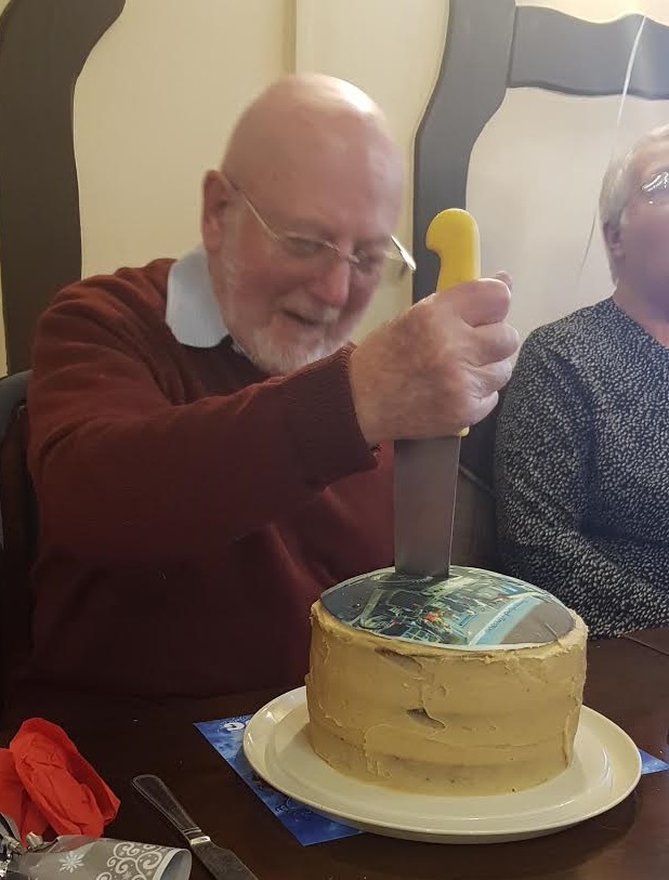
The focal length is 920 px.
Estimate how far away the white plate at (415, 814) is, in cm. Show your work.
Opposite edges: (243, 752), (640, 779)
Physical size: about 28.8 cm
Size in pixels = sqrt((640 - 243)^2 + (779 - 752)^2) = 398 px
Depth = focal length * physical size / size in pixels = 920 * 28.8 / 398 = 66.6 cm
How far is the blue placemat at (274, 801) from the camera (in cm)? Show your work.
Opposite edges: (217, 719), (332, 841)
Physical size: about 12.5 cm
Size in pixels = sqrt((332 - 217)^2 + (841 - 719)^2) = 168 px
Depth = focal length * physical size / size in pixels = 920 * 12.5 / 168 = 68.5 cm
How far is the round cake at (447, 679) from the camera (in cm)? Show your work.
Opposite edges: (306, 679), (586, 679)
Physical size: about 20.4 cm
Size in pixels = 586 - 306 = 280 px
Depth = focal length * physical size / size in pixels = 920 * 20.4 / 280 = 67.0 cm
